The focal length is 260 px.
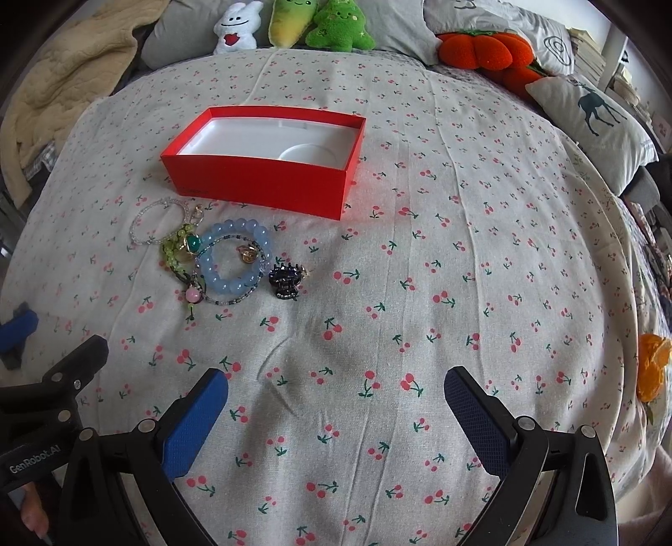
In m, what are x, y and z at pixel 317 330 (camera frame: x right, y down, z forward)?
(-0.014, 0.024, 0.176)

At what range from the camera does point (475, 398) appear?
78 millimetres

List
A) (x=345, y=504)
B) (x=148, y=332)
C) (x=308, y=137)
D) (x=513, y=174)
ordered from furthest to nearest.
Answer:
(x=513, y=174), (x=308, y=137), (x=148, y=332), (x=345, y=504)

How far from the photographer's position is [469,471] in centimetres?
13.0

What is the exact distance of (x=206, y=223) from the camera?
0.208 meters

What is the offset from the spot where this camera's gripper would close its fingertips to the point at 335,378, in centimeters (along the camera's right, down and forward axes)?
(-0.2, 1.5, 2.6)

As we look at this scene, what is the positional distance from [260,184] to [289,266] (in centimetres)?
7.6

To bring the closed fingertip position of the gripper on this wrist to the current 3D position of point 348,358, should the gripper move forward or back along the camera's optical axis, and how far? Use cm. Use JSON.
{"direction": "forward", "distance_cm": 3.4}

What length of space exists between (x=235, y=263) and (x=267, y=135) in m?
0.135

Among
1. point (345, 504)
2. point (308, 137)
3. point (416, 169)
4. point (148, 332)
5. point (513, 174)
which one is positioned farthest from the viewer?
point (513, 174)

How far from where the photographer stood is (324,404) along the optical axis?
0.145 meters

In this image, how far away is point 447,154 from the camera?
27.2 centimetres

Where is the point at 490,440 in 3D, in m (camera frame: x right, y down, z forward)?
(0.050, 0.047, 0.064)

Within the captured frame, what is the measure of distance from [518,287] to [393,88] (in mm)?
355

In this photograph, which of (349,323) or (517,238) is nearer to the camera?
(349,323)

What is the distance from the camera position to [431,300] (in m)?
0.190

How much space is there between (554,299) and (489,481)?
18.9cm

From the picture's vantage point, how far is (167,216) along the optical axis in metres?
0.205

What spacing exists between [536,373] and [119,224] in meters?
0.426

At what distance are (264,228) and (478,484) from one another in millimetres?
257

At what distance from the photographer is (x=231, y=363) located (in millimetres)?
155

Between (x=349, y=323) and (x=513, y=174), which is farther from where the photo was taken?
(x=513, y=174)

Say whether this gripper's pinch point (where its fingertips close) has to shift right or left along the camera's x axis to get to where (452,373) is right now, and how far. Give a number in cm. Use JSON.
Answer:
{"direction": "right", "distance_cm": 4.8}

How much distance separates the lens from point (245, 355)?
0.523 feet

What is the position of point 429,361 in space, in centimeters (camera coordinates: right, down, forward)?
(6.3, 4.6, 16.7)

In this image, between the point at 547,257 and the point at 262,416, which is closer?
the point at 262,416

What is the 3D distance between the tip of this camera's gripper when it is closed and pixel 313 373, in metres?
0.034
